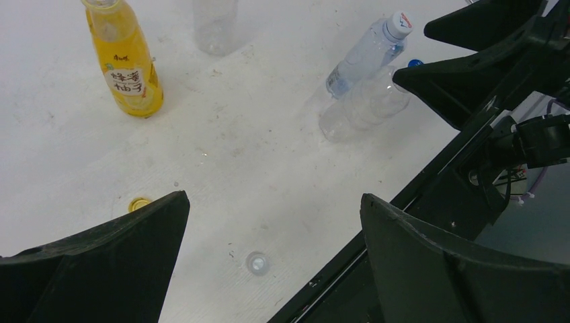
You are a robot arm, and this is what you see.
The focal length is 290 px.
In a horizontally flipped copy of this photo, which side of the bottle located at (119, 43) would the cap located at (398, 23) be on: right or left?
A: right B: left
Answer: B
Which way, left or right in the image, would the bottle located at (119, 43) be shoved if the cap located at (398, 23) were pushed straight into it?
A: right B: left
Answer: B
